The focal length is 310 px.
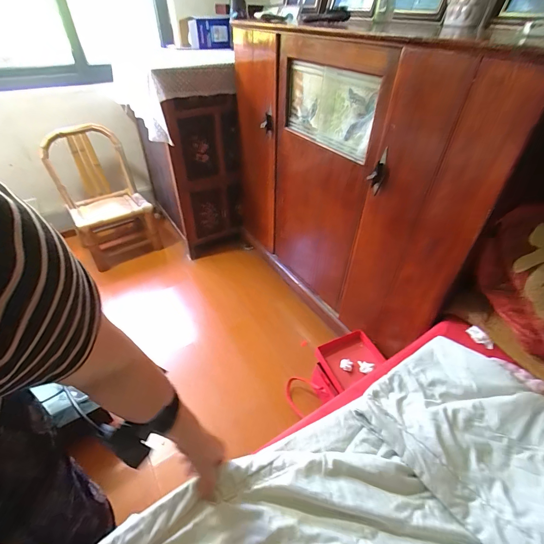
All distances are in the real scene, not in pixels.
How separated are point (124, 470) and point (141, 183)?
1717 millimetres

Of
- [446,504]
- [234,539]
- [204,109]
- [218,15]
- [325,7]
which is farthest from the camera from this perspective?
[218,15]

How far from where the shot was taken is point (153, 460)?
106.0cm

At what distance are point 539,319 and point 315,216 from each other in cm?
85.1

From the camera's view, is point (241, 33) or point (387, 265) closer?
point (387, 265)

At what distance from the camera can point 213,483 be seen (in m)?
0.526

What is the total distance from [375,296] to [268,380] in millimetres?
582

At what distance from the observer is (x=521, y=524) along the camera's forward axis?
502mm

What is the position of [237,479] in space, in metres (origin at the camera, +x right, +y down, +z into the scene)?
(-0.061, 0.363, 0.539)

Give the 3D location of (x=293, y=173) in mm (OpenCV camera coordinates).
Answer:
(91, -426, 1328)

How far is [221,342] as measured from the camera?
1508mm

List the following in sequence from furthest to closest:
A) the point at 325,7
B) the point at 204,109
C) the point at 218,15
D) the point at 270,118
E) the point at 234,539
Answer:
the point at 218,15 → the point at 204,109 → the point at 270,118 → the point at 325,7 → the point at 234,539

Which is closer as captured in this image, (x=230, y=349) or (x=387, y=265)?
(x=387, y=265)

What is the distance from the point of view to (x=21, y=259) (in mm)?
174

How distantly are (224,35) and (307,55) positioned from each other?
86.4 cm

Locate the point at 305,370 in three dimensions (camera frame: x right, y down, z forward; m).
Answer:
(0.143, 0.424, 1.328)

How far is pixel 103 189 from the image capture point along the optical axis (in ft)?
6.022

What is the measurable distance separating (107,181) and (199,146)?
2.334ft

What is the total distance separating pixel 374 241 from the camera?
108.0 cm

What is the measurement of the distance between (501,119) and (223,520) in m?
0.934

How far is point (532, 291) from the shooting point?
2.389ft

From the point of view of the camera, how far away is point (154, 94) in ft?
4.103

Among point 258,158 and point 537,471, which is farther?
point 258,158
